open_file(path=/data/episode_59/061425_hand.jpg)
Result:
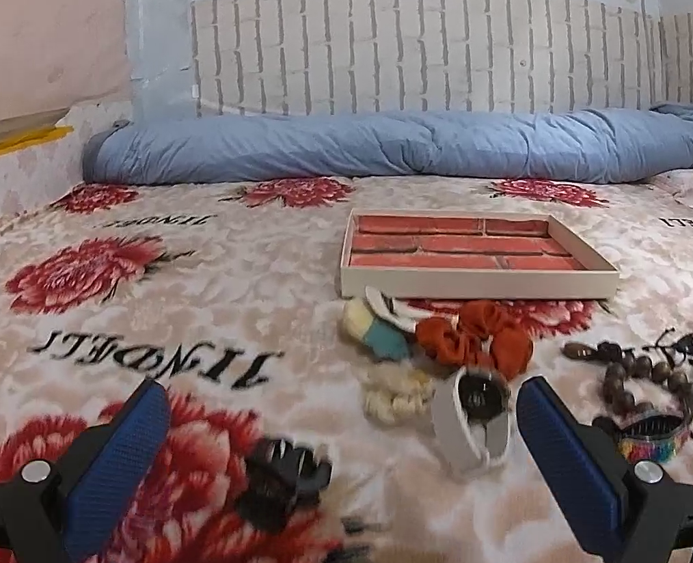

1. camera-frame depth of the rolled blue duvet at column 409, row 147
It's about 101.5 centimeters away.
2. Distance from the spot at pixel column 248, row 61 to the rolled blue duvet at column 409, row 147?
Around 74.0 centimeters.
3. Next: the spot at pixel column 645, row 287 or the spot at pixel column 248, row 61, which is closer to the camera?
Looks like the spot at pixel column 645, row 287.
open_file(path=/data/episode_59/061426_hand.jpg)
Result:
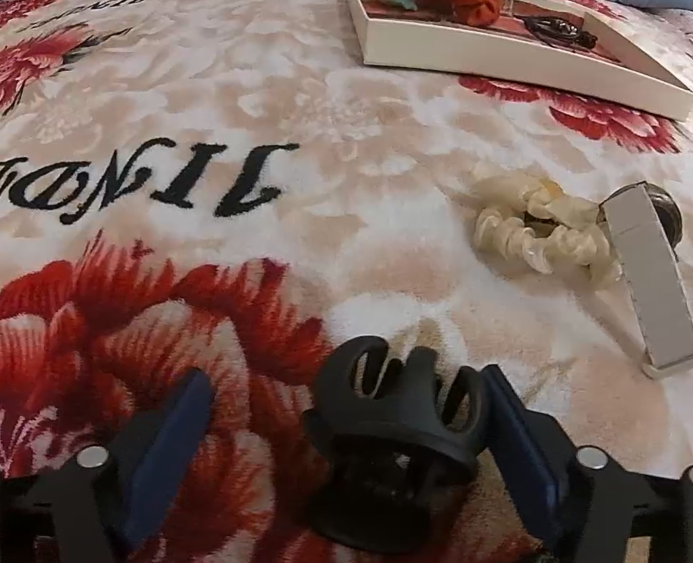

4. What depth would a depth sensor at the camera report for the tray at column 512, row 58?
Depth: 26.4 centimeters.
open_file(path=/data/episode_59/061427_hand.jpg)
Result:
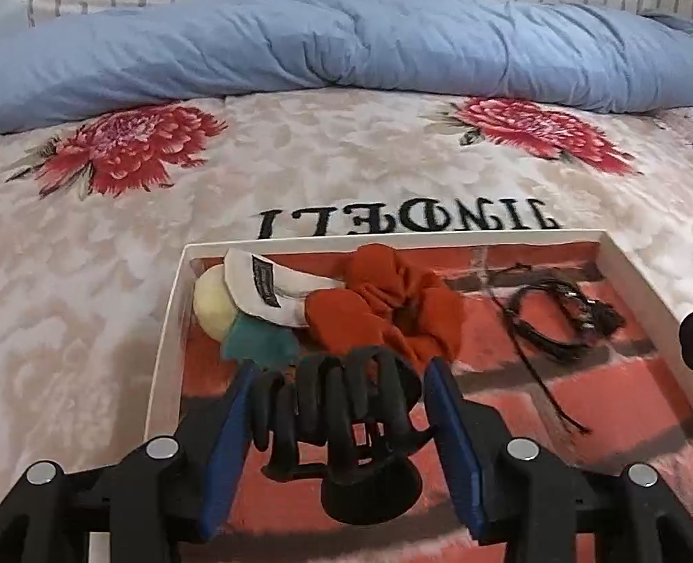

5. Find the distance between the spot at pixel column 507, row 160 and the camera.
Maybe 44.5 centimeters.
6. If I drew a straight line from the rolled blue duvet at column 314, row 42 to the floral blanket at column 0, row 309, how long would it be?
Around 53.8 centimeters, point to point.
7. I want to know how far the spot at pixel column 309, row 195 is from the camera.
Around 37.8 centimeters.
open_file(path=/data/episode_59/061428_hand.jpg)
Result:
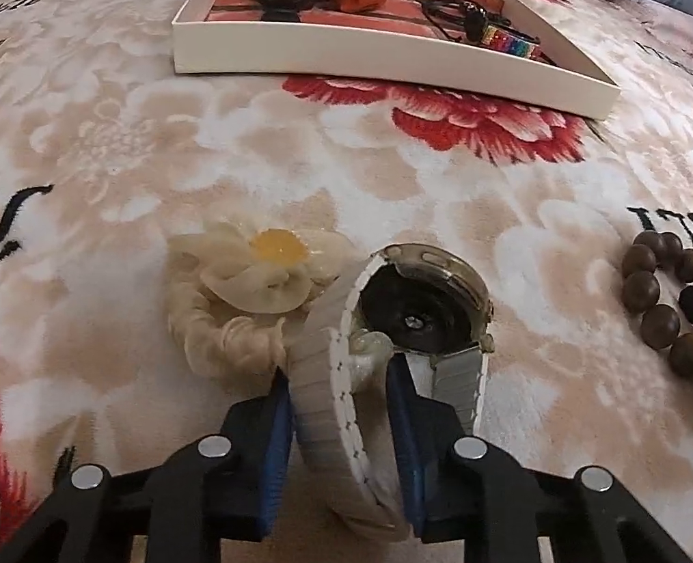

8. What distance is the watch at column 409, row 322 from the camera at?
Close to 12.8 centimeters.
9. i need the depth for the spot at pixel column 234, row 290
I'd estimate 11.6 centimeters.
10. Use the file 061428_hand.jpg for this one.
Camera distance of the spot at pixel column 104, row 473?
6.5 centimeters or so.
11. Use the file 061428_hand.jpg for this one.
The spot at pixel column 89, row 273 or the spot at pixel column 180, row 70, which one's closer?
The spot at pixel column 89, row 273 is nearer.
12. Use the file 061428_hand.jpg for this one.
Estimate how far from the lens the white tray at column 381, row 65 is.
Maybe 24.1 centimeters.
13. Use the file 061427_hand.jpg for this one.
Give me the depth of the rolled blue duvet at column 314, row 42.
55.7 centimeters, roughly.
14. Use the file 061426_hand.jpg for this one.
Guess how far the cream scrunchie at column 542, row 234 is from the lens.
Close to 14.9 centimeters.
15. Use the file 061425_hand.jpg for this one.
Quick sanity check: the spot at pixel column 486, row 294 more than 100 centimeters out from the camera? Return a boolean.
false
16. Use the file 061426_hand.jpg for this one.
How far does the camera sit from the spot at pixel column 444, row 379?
Looks like 12.8 centimeters.
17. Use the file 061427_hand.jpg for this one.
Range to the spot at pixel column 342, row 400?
Somewhere near 9.4 centimeters.
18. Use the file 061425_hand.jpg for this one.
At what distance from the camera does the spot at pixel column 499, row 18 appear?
Maybe 120.7 centimeters.
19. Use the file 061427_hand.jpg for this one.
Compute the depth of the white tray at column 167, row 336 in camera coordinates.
The white tray at column 167, row 336 sits about 20.8 centimeters away.
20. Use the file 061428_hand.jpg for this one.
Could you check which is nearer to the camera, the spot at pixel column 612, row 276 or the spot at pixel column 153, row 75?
The closer one is the spot at pixel column 612, row 276.
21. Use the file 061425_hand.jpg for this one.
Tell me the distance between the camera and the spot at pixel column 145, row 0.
That's 119.6 centimeters.
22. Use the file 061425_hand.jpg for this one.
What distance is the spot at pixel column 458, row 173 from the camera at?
102.0 centimeters or so.
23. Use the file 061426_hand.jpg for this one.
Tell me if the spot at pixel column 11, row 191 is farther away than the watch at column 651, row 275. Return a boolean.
true
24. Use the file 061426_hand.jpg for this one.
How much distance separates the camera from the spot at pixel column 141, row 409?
About 11.1 centimeters.
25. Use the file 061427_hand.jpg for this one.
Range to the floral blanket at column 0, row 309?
Looks like 24.8 centimeters.
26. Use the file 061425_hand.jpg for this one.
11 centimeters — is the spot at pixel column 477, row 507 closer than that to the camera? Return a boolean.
false
